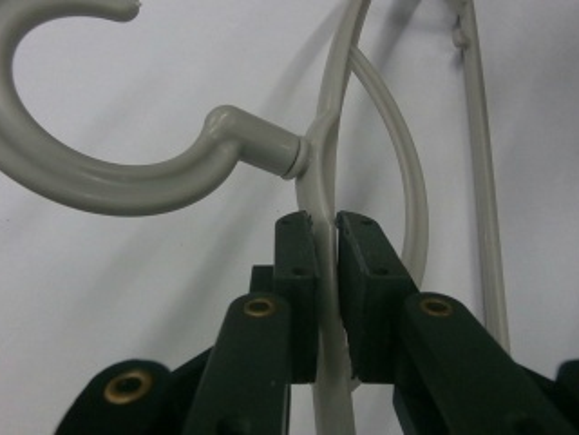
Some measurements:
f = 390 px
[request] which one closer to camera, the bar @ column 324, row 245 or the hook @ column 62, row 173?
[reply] The hook is closer to the camera.
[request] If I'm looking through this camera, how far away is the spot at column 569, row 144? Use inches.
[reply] Depth: 7.5 inches.
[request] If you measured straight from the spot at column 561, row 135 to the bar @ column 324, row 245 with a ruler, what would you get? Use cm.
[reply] About 16.8 centimetres.
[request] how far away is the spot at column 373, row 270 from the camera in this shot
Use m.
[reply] Depth: 0.075 metres.
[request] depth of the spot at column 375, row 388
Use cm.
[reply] 14.7 centimetres.
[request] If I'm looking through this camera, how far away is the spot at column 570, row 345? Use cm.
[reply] The camera is 15.3 centimetres from the spot at column 570, row 345.
